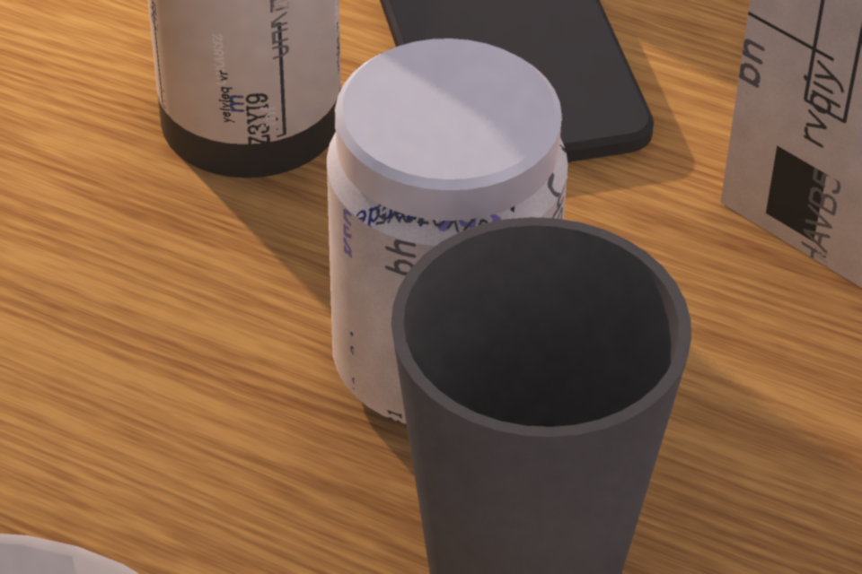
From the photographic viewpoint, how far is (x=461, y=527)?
55.5cm

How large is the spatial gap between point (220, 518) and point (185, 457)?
0.98 inches

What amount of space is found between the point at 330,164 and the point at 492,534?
0.391ft

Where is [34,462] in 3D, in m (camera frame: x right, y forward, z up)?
(-0.114, 0.640, -0.050)

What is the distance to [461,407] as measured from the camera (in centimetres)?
51.8

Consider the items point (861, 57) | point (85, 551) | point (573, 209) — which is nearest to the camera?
point (85, 551)

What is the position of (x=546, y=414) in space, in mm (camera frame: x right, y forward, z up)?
(31, 602, -35)

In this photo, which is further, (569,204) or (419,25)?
(419,25)

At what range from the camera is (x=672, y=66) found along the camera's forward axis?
76.5cm

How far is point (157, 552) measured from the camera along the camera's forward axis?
0.618 meters

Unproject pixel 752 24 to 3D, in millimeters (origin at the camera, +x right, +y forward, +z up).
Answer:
(96, 662, 78)

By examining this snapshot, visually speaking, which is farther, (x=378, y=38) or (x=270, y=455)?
(x=378, y=38)

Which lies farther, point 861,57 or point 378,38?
point 378,38

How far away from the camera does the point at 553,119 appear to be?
59.4cm

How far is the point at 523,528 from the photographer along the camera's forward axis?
1.786ft

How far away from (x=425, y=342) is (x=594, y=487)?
0.198ft

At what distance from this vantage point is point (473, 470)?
1.742 ft

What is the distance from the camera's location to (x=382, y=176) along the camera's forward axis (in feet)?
1.908

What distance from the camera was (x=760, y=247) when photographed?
70.4cm

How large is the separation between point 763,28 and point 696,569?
163mm

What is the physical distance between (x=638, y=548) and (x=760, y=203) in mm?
137

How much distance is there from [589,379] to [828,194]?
0.132m

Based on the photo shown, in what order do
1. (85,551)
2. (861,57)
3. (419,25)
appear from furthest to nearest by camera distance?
(419,25) → (861,57) → (85,551)
